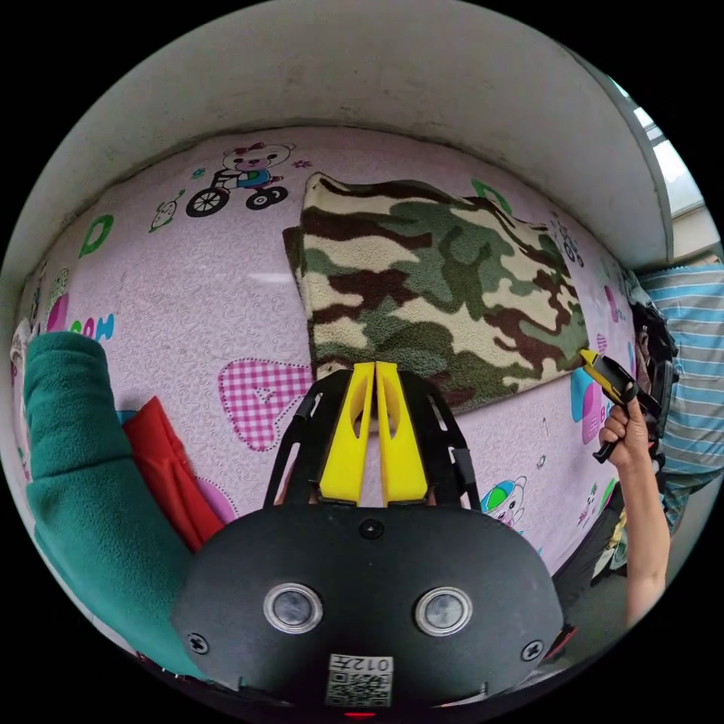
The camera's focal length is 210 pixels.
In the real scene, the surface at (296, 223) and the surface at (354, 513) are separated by 28.8 centimeters, point to point.
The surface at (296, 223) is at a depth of 21.8 centimeters.
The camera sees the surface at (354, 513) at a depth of 5.0 centimeters.
